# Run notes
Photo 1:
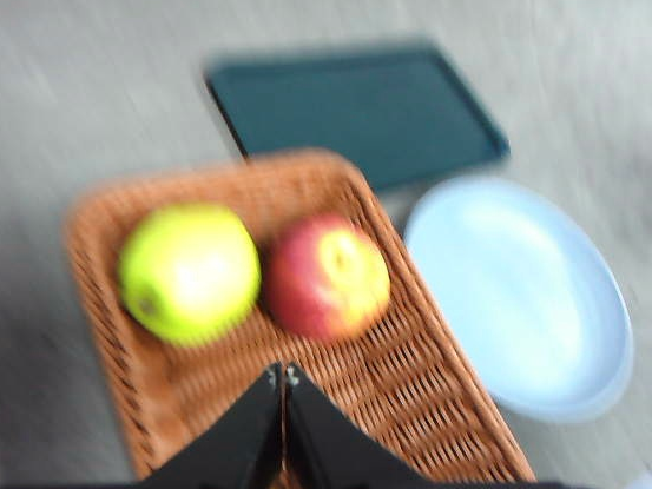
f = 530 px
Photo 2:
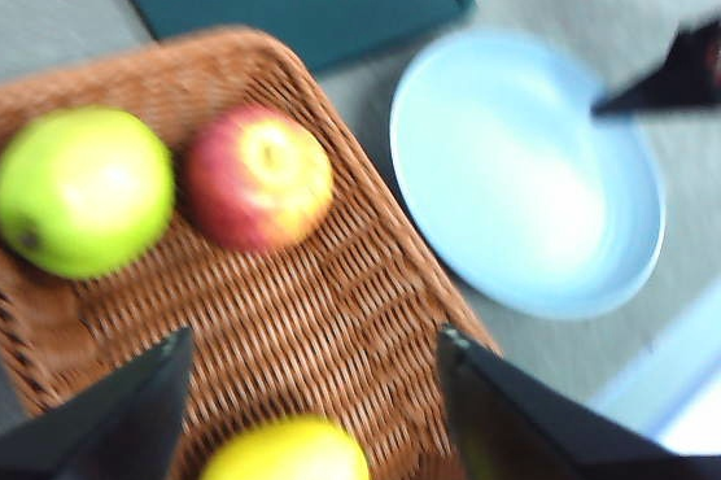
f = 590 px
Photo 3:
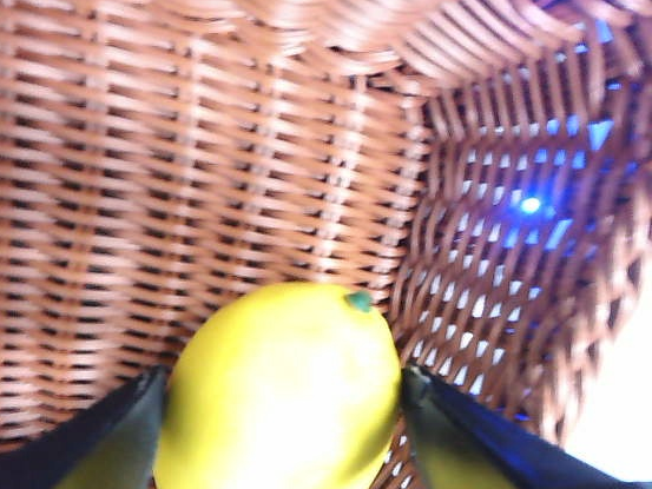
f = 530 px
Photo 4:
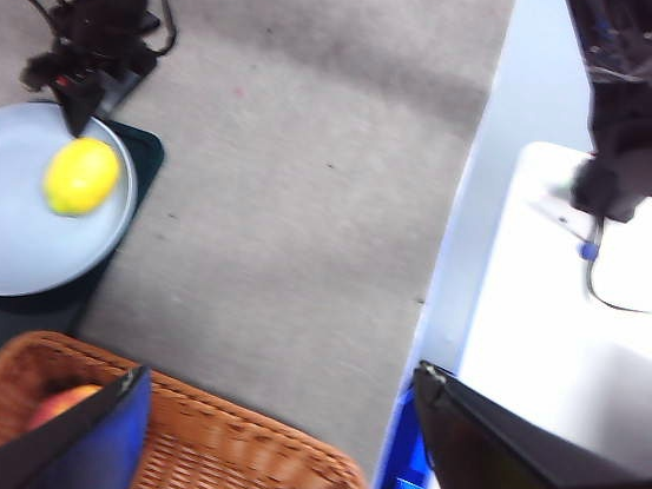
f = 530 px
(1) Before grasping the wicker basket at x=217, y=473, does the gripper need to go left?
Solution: Yes.
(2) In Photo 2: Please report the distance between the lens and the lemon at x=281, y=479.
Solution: 24.3 cm.
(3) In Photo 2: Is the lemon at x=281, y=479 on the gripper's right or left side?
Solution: Left.
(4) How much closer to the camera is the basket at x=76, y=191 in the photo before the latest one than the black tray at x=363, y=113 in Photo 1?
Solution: 34.4 cm.
